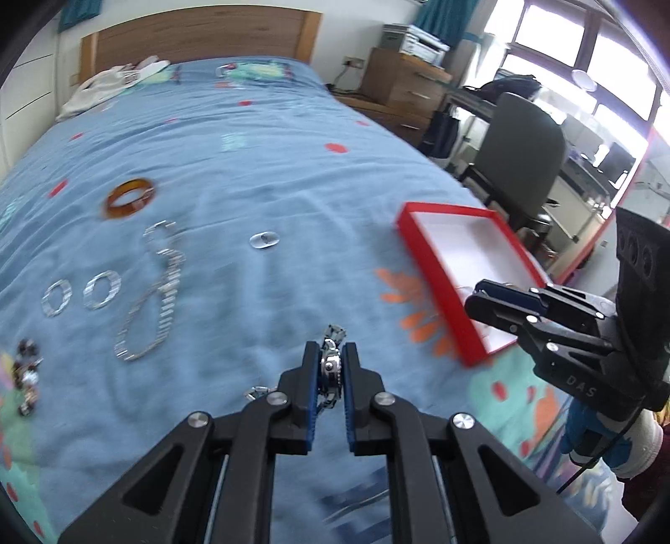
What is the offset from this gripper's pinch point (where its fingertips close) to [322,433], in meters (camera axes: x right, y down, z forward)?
(-0.007, 0.072, 0.028)

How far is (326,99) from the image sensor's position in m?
0.820

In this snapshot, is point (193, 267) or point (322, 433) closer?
point (322, 433)

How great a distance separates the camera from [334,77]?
55.91 inches

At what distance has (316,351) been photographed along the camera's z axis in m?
0.110

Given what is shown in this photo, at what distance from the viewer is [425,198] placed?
0.399 m

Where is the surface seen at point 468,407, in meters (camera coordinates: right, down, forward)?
(0.126, 0.116, 0.193)

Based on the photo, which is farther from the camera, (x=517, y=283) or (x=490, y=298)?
(x=517, y=283)

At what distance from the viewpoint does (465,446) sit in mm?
54

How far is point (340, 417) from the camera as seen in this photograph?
0.168m

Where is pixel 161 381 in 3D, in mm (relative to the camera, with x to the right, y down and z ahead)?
(-127, 74, 150)

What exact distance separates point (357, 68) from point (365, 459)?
83.54 inches

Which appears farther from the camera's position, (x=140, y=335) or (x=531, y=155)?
(x=531, y=155)

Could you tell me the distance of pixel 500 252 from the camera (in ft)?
1.172

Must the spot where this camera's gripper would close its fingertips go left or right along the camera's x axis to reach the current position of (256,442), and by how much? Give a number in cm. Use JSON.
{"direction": "left", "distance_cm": 2.0}

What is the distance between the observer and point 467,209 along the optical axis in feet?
1.113

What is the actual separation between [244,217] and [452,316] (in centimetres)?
24.4

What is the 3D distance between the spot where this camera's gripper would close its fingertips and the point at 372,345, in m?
0.087

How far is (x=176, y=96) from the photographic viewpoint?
589 mm

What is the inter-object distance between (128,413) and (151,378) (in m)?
0.036

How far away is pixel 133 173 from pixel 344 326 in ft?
1.228

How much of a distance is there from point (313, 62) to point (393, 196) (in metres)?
1.629

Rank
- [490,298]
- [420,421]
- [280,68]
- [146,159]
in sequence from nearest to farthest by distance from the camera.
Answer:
[420,421] → [490,298] → [146,159] → [280,68]

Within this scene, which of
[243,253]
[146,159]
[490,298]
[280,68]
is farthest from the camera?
[280,68]

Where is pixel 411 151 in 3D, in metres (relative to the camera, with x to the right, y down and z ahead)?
(0.209, -0.346, 0.595)

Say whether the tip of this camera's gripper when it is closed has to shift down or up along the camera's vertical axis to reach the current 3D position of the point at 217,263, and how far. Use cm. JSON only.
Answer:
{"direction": "up", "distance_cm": 5.2}
